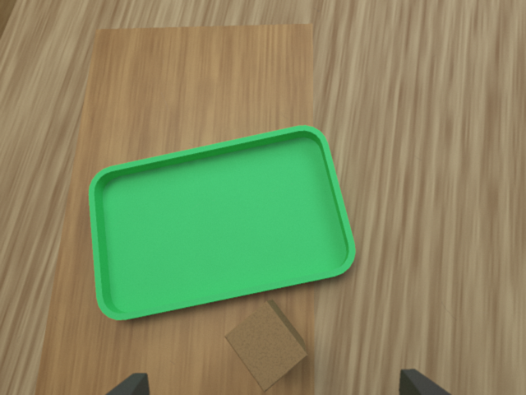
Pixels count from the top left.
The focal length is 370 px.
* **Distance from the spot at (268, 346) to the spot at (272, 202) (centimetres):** 13.6
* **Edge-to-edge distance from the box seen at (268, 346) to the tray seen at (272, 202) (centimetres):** 0.8
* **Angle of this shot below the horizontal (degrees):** 75
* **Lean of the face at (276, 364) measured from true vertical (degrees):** 90
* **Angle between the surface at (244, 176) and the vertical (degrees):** 90
